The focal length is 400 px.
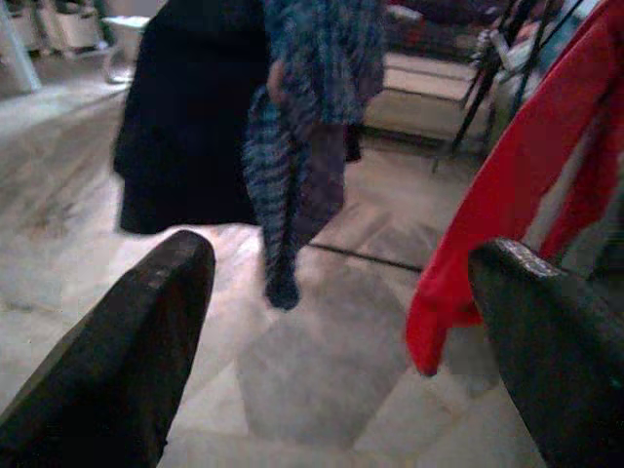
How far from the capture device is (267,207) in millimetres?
420

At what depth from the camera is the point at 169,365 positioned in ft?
0.238

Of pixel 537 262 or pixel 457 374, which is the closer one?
pixel 537 262

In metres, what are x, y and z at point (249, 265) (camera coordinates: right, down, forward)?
(-0.171, 0.097, 1.090)

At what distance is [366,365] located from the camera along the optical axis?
2.945 feet

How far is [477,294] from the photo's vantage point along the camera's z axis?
101mm

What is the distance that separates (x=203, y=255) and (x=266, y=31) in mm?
323

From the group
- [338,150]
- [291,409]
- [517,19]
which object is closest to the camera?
[338,150]

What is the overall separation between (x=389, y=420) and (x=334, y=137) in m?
0.610

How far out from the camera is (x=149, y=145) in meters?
0.346

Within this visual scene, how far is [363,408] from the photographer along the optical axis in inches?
32.44

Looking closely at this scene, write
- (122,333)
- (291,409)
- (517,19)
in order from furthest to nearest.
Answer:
1. (517,19)
2. (291,409)
3. (122,333)

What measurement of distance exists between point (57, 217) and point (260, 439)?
88.4cm

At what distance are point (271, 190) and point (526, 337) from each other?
1.134 feet

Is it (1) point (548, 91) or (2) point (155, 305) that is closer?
(2) point (155, 305)

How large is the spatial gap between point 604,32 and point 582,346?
0.423m

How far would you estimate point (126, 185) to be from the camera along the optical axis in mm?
360

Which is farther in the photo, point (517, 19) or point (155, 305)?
point (517, 19)

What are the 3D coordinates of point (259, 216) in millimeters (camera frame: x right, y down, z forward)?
(-56, -15, 432)

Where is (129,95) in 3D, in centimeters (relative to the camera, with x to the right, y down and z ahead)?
(-15.3, -11.4, 33.2)

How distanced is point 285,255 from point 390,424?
54.0 centimetres

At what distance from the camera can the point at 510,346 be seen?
0.277 feet

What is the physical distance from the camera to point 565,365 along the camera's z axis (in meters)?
0.066
